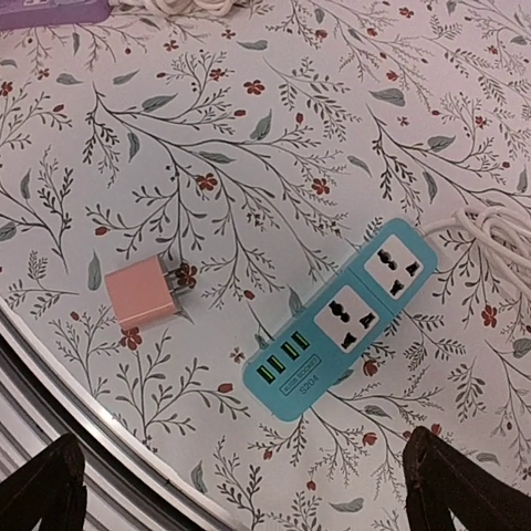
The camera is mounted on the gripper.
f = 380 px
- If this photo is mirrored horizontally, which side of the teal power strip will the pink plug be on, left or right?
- right
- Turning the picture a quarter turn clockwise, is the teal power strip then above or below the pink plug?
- below
